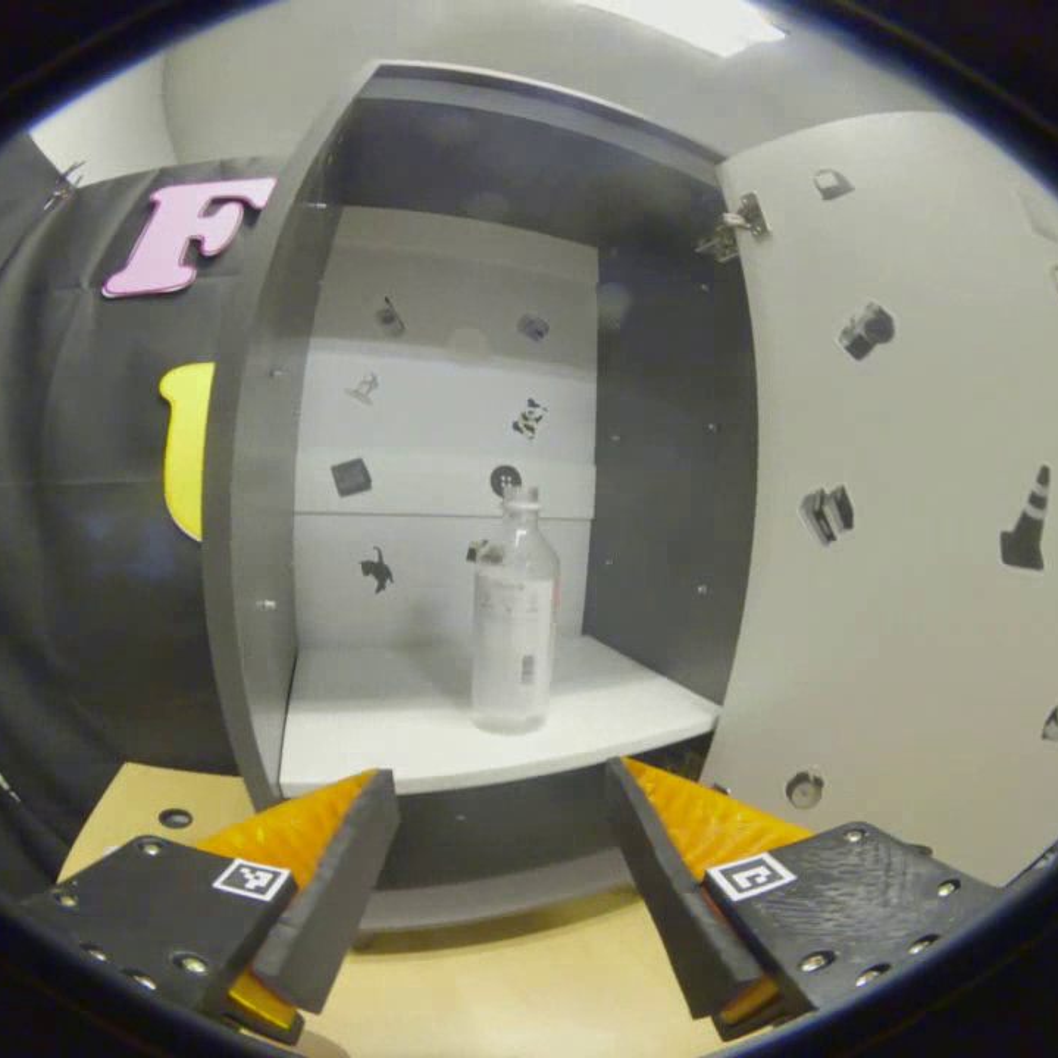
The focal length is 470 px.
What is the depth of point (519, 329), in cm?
53.4
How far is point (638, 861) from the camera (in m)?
0.094
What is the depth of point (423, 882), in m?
0.328
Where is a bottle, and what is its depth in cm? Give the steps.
Position in the image: (519, 563)
Opposite edges: (475, 606), (554, 610)
Size in the image = √((554 − 475)² + (610 − 606)²) = 79 px
Physical size ≈ 5.6 cm
Depth = focal length × physical size ÷ size in the image = 470 × 5.6 ÷ 79 = 33.3 cm
